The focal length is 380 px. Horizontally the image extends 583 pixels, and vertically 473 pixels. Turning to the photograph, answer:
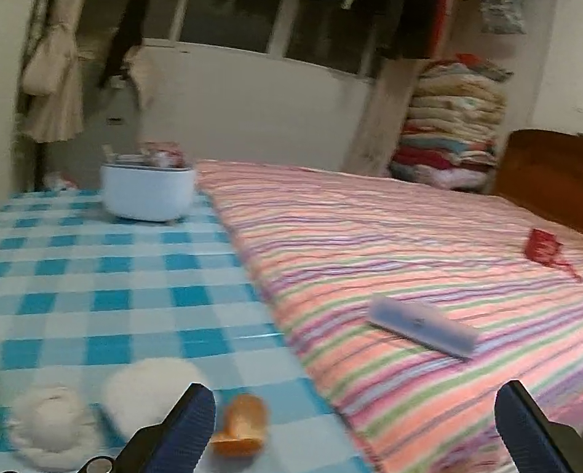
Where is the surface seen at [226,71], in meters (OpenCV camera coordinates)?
(-0.497, -1.191, 2.529)

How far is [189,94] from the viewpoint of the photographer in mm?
2479

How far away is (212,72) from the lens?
2491 millimetres

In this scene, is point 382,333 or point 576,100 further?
point 576,100

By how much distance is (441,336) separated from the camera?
1.421ft

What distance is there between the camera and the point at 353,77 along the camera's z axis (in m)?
2.885

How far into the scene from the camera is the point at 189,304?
1.610 ft

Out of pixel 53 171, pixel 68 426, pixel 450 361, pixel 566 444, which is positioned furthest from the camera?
pixel 53 171

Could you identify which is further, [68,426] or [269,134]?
[269,134]

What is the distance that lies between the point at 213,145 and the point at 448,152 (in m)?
1.675

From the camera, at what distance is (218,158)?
2.726m

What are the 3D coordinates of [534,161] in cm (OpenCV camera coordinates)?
(161.2, -57.2, 216.5)

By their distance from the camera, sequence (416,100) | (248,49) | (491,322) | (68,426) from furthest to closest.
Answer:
(416,100)
(248,49)
(491,322)
(68,426)

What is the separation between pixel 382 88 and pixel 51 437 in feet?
10.161

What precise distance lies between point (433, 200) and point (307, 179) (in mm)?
571

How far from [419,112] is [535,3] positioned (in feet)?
4.588

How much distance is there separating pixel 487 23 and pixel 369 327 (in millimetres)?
2866

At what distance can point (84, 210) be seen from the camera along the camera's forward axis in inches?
30.97

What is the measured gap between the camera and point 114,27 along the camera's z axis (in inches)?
66.42

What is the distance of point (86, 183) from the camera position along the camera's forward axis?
187.8 centimetres

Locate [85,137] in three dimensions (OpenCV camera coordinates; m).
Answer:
(-1.135, -0.564, 1.807)

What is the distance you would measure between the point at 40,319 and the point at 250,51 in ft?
8.511

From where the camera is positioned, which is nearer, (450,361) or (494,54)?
(450,361)
